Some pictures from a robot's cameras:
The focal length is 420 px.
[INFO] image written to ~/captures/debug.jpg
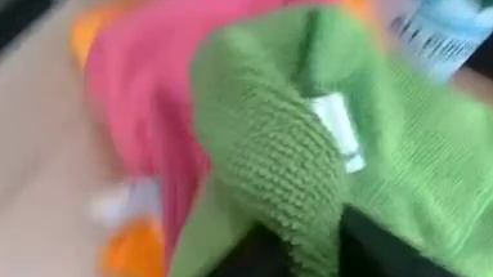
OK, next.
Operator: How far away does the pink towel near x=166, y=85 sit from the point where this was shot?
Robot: The depth is 0.182 meters.
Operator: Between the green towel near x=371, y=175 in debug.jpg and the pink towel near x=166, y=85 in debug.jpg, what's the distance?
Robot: 0.094 meters
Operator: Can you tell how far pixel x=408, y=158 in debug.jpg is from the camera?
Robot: About 0.162 meters.
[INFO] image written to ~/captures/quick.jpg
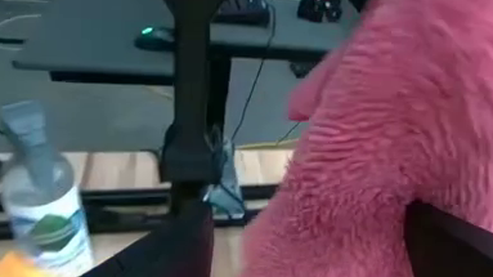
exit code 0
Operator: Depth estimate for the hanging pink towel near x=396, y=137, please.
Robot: That's 0.110 meters.
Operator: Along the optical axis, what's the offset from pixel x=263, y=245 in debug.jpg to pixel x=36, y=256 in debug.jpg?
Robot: Around 0.094 meters deeper.
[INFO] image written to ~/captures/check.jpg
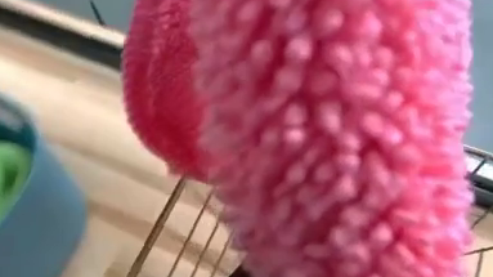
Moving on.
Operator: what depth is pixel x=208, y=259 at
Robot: Roughly 0.353 meters.
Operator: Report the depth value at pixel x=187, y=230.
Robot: Approximately 0.367 meters.
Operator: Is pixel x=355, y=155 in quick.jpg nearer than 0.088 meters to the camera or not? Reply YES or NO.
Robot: NO
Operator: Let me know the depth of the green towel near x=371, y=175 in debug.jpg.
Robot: The green towel near x=371, y=175 in debug.jpg sits about 0.139 meters away.
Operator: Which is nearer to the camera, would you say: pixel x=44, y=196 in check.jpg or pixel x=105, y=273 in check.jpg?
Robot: Pixel x=44, y=196 in check.jpg is the nearer one.
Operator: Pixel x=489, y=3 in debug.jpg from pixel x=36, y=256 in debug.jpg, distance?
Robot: They're about 0.228 meters apart.
